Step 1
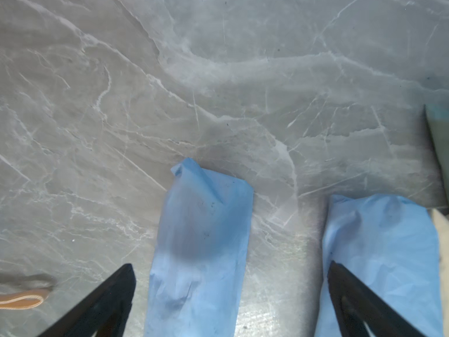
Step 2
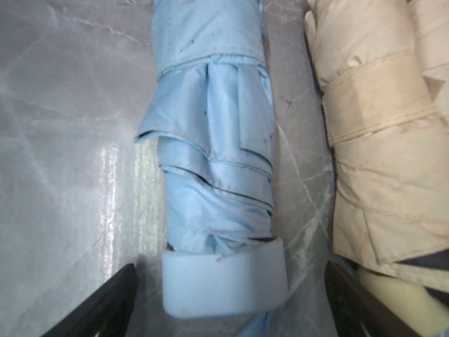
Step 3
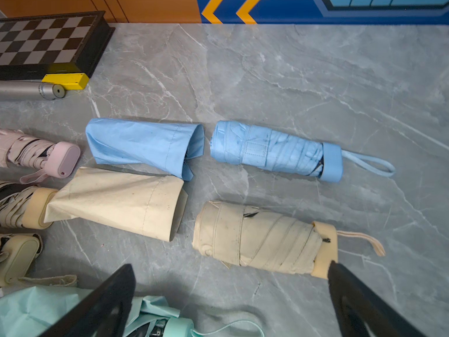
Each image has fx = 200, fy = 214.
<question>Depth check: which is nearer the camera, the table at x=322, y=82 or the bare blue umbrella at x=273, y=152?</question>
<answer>Going with the bare blue umbrella.</answer>
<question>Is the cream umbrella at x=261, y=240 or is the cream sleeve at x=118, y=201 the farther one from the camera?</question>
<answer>The more distant is the cream sleeve.</answer>
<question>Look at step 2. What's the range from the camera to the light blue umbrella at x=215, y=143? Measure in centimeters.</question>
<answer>It's about 8 cm away.</answer>
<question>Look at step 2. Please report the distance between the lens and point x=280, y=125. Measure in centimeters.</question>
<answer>It's roughly 12 cm from the lens.</answer>
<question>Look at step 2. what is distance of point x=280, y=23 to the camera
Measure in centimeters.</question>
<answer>13 cm from the camera.</answer>
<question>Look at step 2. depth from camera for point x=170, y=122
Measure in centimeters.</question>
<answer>Roughly 7 cm.</answer>
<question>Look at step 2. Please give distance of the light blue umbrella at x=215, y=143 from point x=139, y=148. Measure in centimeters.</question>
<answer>About 5 cm, straight-line.</answer>
